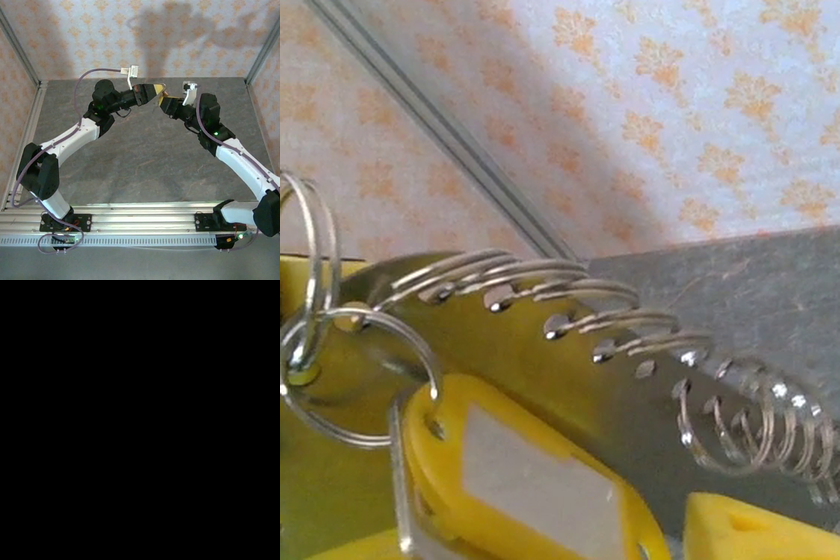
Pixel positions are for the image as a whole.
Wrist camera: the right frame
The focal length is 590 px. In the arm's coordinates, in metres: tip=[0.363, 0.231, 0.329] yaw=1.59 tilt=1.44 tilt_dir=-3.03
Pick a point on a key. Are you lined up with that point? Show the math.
Key: at (527, 504)
Going straight down, the gripper lands at: (608, 520)
Error right in the picture ≈ 0.006 m (as if seen from straight overhead; perspective puts the point's pixel left of the landing spot)
Error up in the picture ≈ -0.014 m (as if seen from straight overhead; perspective puts the point's pixel above the landing spot)
Picture right, in the arm's axes = (cos(yaw), sin(yaw)) = (cos(1.59), sin(1.59)) = (-0.019, 1.000)
Picture up, in the arm's axes = (-sin(yaw), cos(yaw)) = (-1.000, -0.019)
Move = error right · picture right + error up · picture up = 0.006 · (-0.019, 1.000) + (-0.014) · (-1.000, -0.019) = (0.014, 0.006) m
Goal = tip + move = (0.363, 0.231) + (0.014, 0.006) = (0.377, 0.237) m
Length of the move = √(0.014² + 0.006²) = 0.015 m
Lined up (within 0.02 m)? 0.015 < 0.02, so yes
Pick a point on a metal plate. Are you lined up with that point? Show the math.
Metal plate: at (615, 396)
Going straight down, the gripper lands at: (608, 520)
Error right in the picture ≈ 0.012 m
Error up in the picture ≈ 0.008 m
Picture right, in the arm's axes = (cos(yaw), sin(yaw)) = (cos(1.59), sin(1.59)) = (-0.019, 1.000)
Picture up, in the arm's axes = (-sin(yaw), cos(yaw)) = (-1.000, -0.019)
Move = error right · picture right + error up · picture up = 0.012 · (-0.019, 1.000) + 0.008 · (-1.000, -0.019) = (-0.008, 0.012) m
Goal = tip + move = (0.363, 0.231) + (-0.008, 0.012) = (0.355, 0.243) m
Length of the move = √((-0.008)² + 0.012²) = 0.014 m
Lined up (within 0.02 m)? 0.014 < 0.02, so yes
